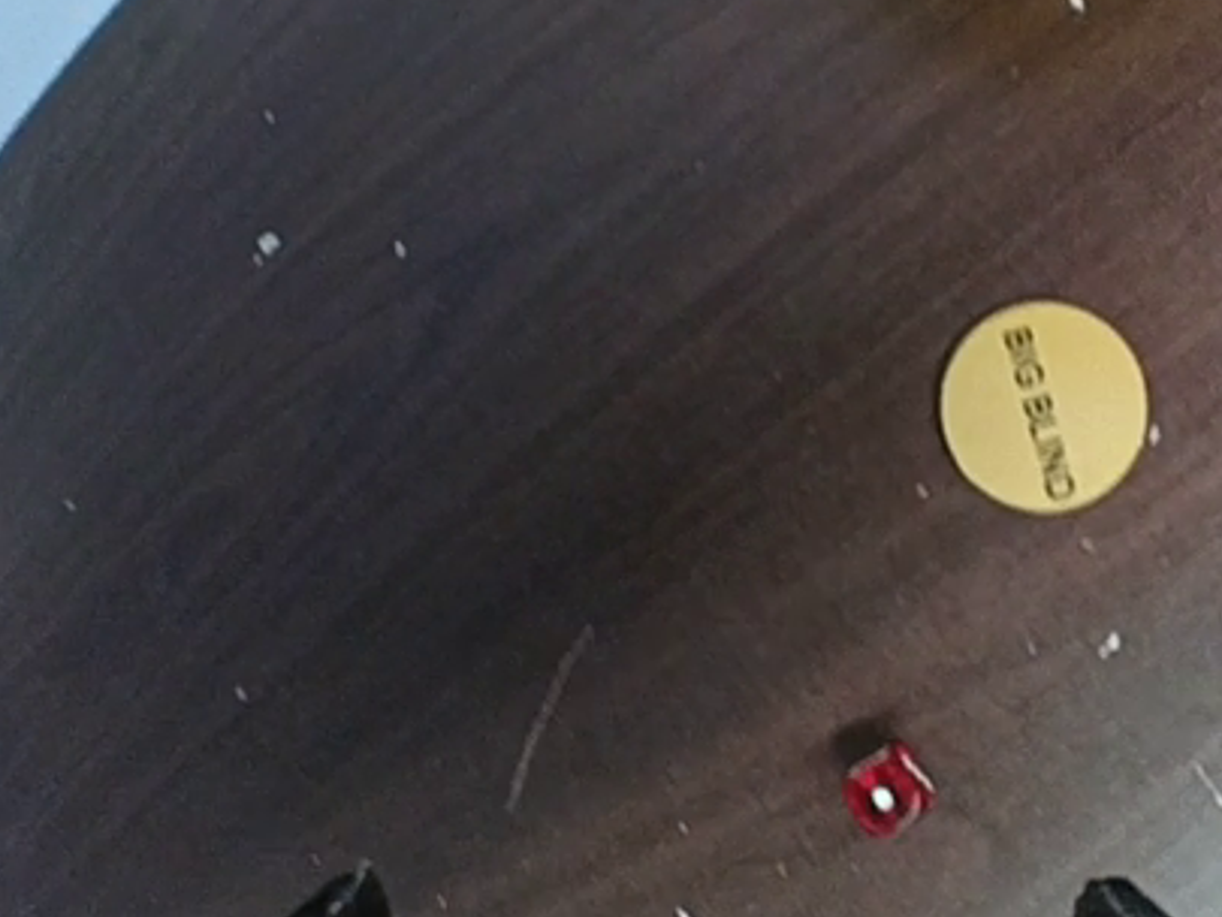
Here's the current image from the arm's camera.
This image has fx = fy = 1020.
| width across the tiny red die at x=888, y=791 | 1.8 cm |
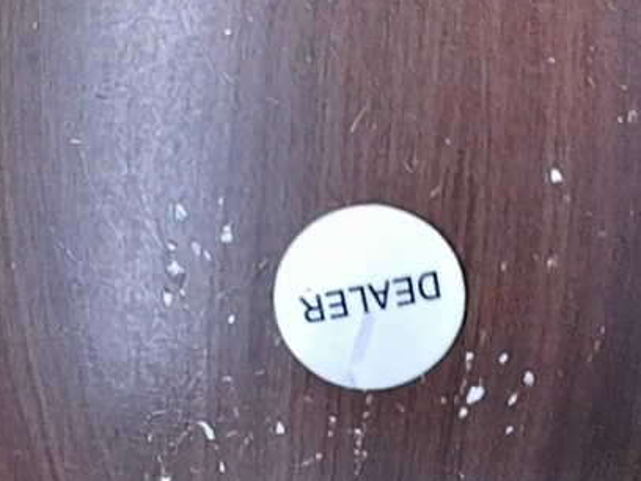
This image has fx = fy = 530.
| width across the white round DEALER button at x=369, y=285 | 4.8 cm |
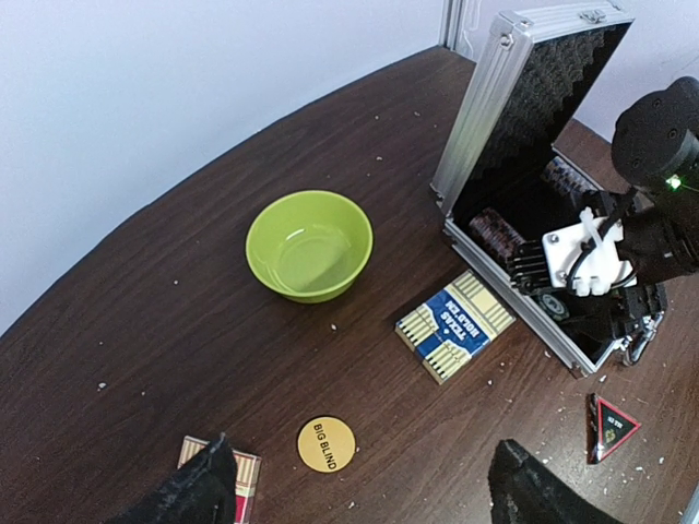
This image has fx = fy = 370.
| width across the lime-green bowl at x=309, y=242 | 10.9 cm |
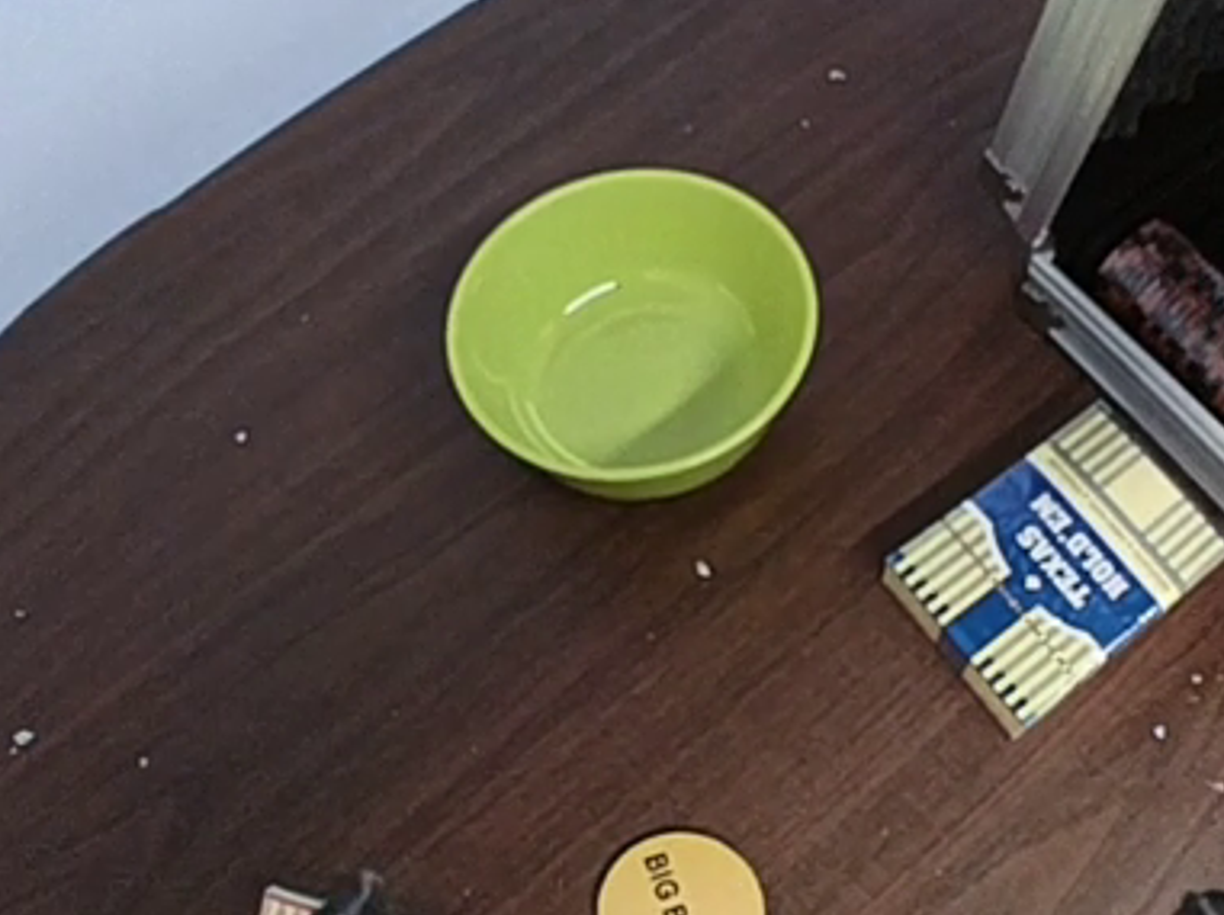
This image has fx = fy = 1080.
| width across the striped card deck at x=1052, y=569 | 6.4 cm |
